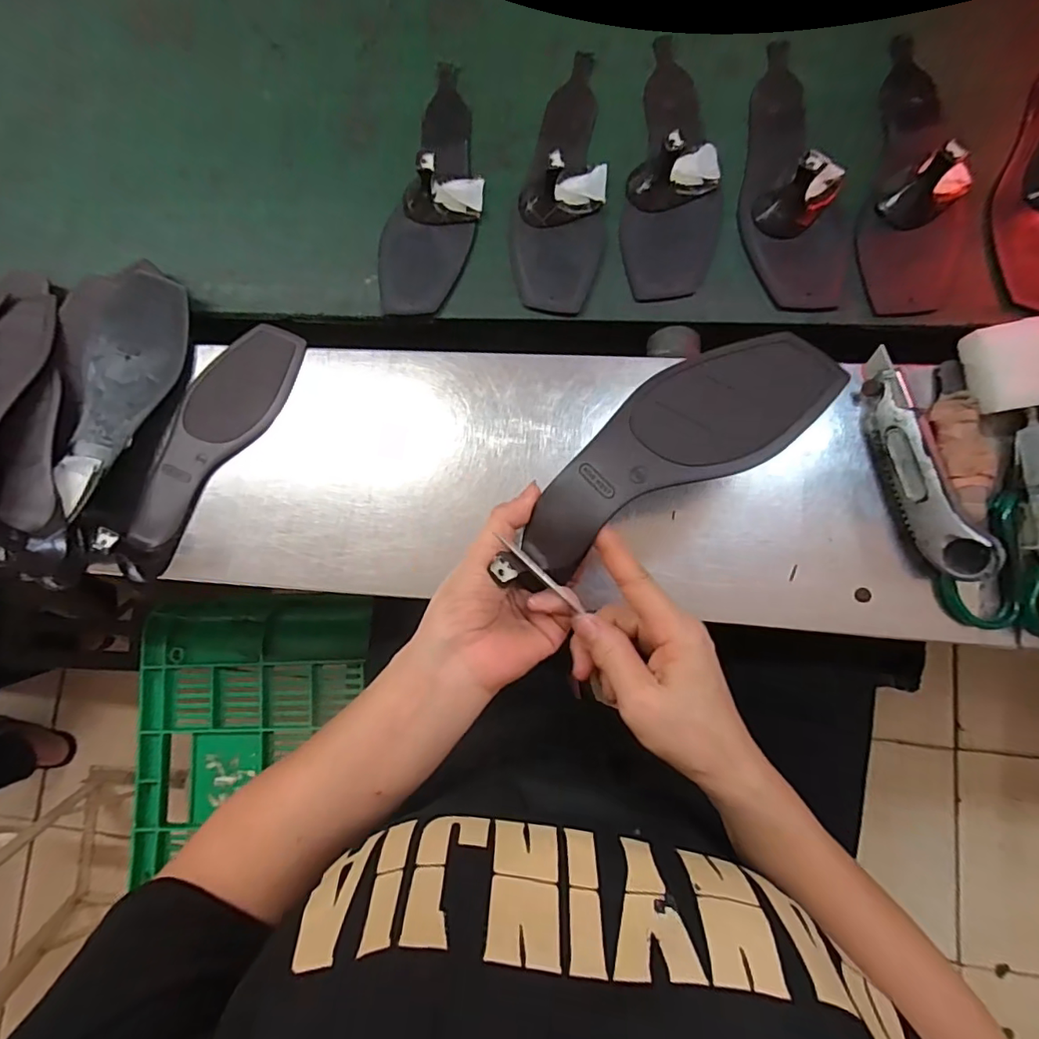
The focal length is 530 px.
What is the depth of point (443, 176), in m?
0.416
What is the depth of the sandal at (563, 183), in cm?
42.6
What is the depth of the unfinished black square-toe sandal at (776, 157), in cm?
40.3
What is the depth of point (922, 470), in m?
0.339
